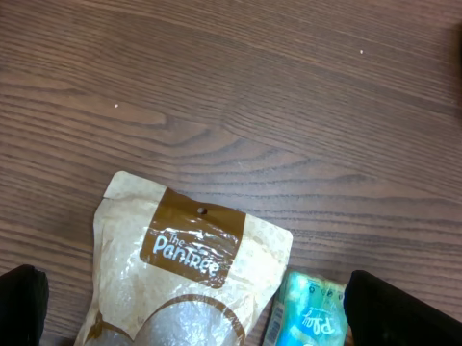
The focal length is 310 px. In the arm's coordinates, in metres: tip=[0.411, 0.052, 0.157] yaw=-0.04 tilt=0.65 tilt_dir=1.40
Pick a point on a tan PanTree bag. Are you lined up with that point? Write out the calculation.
Tan PanTree bag: pixel (184, 280)
Where the gripper would land if lowered vertically: (172, 253)
Offset right in the picture ≈ 0.009 m
Offset up in the picture ≈ -0.020 m
Picture right, in the arm's axes = (cos(yaw), sin(yaw)) = (cos(-0.04), sin(-0.04)) = (0.999, -0.040)
Picture up, in the arm's axes = (-sin(yaw), cos(yaw)) = (0.040, 0.999)
Move = offset right × picture right + offset up × picture up = 0.009 × (0.999, -0.040) + (-0.020) × (0.040, 0.999) = (0.008, -0.020) m
Goal = tip + move = (0.411, 0.052) + (0.008, -0.020) = (0.419, 0.032) m
Distance to move = √(0.008² + (-0.020)²) = 0.022 m
Lined up (within 0.02 m)? 0.022 ≥ 0.02, so no
